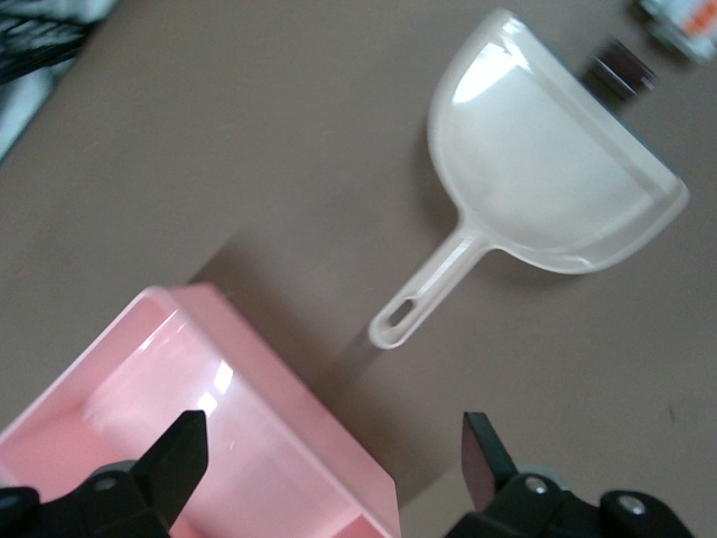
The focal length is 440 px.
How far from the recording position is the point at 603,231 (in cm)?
40.7

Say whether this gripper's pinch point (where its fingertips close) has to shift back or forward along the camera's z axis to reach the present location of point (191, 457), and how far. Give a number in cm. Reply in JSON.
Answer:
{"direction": "back", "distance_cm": 2.8}

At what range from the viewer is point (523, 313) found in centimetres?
42.9

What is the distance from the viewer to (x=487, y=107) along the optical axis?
400mm

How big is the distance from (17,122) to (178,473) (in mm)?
494

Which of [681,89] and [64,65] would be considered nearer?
[681,89]

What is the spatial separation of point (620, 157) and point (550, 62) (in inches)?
4.23

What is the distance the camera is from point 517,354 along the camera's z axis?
43.5 centimetres

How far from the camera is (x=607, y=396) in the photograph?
43.2cm

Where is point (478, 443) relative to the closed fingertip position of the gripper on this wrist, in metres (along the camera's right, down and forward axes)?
(0.045, -0.012, -0.036)

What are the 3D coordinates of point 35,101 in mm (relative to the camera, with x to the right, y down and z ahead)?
(-337, -178, 444)

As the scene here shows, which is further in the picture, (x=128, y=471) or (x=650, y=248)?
(x=650, y=248)

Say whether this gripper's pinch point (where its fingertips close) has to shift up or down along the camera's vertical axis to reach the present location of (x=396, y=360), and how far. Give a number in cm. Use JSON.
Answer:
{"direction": "down", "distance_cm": 2.7}

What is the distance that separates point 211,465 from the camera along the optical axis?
48.3 cm

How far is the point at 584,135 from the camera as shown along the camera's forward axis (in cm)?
39.6

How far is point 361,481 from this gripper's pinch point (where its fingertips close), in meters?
0.265

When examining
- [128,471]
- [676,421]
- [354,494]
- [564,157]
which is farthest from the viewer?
[676,421]

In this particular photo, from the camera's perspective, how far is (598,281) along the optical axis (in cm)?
41.8

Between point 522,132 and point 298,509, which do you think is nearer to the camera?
point 522,132

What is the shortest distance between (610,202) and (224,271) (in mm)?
383

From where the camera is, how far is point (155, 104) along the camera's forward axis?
43.4 cm

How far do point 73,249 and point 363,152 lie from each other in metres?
0.328

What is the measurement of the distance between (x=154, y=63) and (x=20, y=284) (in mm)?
283

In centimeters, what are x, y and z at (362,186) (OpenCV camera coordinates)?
(0.0, -8.5, 42.6)

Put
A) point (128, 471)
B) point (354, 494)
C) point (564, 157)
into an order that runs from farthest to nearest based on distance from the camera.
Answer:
point (564, 157) > point (354, 494) > point (128, 471)

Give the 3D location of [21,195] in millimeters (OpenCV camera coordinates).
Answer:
(-364, -84, 461)

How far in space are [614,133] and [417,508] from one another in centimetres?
42.5
